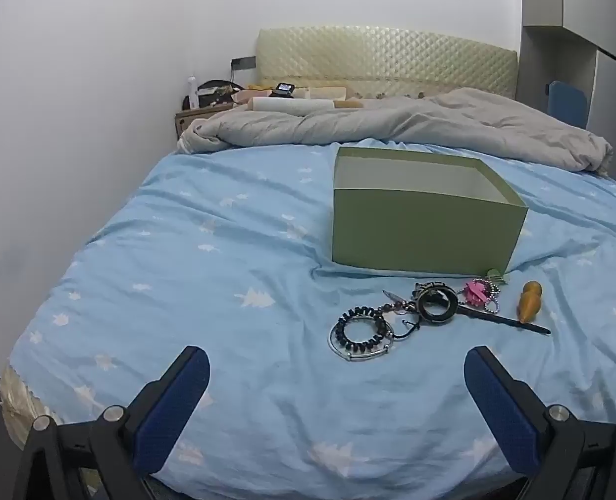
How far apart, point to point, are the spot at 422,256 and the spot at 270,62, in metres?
1.84
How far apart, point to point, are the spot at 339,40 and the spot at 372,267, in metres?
1.80
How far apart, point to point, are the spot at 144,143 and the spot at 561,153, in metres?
1.80
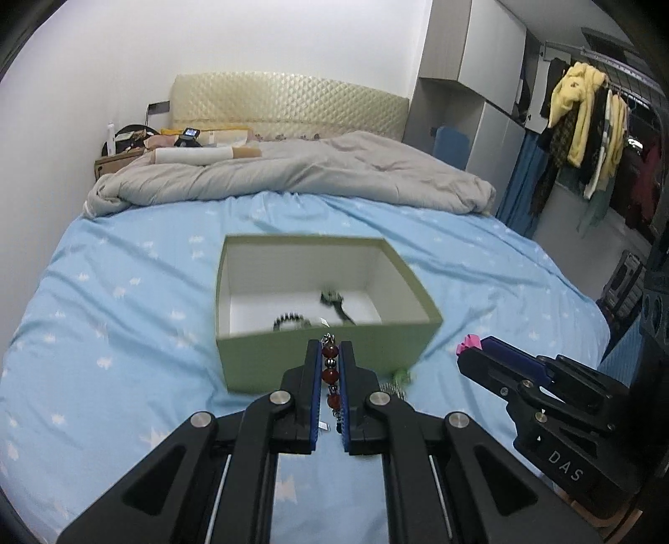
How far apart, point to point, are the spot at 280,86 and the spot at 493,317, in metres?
1.77
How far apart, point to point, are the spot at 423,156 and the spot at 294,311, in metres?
1.15
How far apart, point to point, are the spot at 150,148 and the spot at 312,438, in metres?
1.58
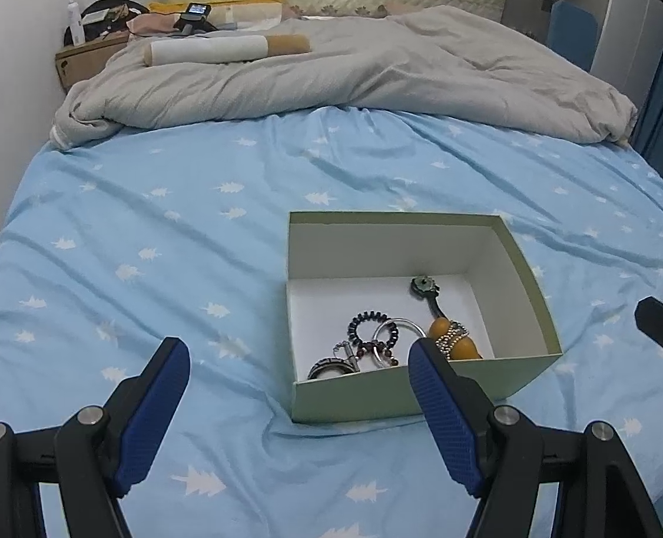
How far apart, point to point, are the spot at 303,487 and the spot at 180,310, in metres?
0.23
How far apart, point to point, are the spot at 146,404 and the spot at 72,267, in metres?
0.44
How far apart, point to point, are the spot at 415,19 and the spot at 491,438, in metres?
1.43
